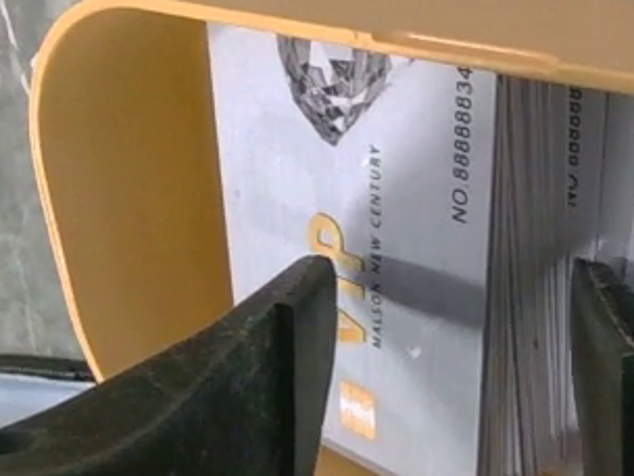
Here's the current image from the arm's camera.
How far away from the viewer does the spot at 11,228 sit?
[A] 83 mm [B] 545 mm [C] 291 mm [D] 156 mm
[C]

What's the camera's distance to the spot at 19,124?
[A] 442 mm [B] 264 mm
[B]

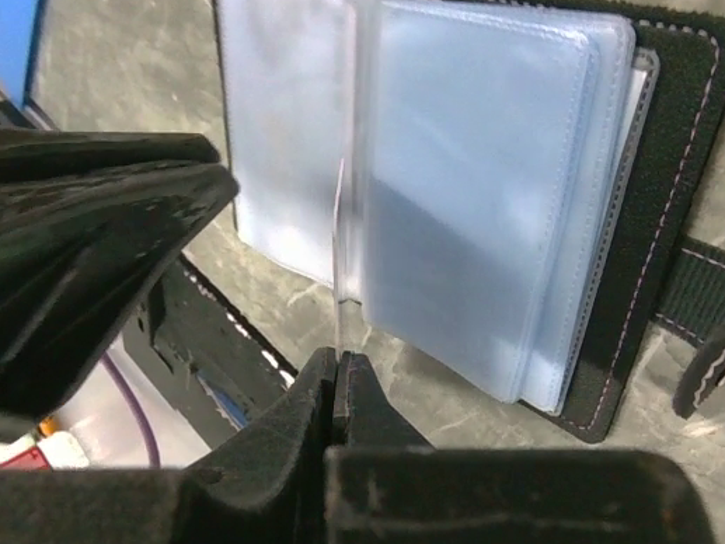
How far away from the viewer does the spot at 73,48 sit?
[A] 523 mm [B] 310 mm
[B]

What's the camera's distance to the spot at 260,398?
[A] 138 mm [B] 299 mm
[B]

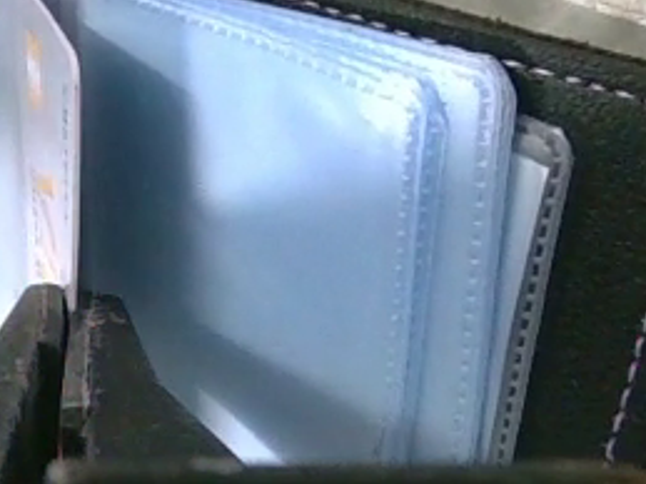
How far away from the viewer does the spot at 342,26 sit?
[A] 118 mm [B] 230 mm
[A]

What's the camera's distance to the spot at 382,295?
[A] 41 mm [B] 123 mm [C] 211 mm [D] 71 mm
[B]

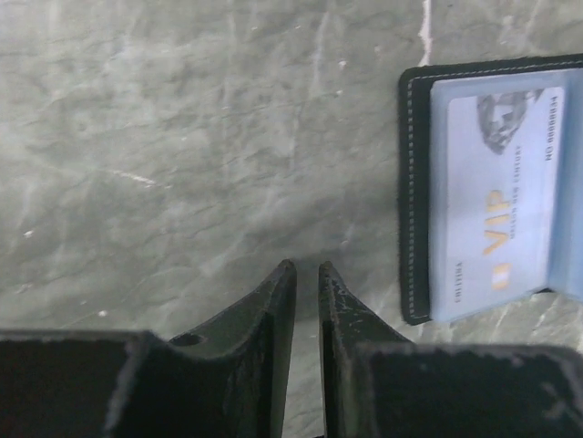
How far away from the viewer does the spot at 286,204 sit?
[A] 93 mm [B] 227 mm [C] 145 mm [D] 60 mm
[C]

What's the camera's distance to the spot at 482,298?
[A] 304 mm [B] 161 mm [C] 45 mm [D] 85 mm
[B]

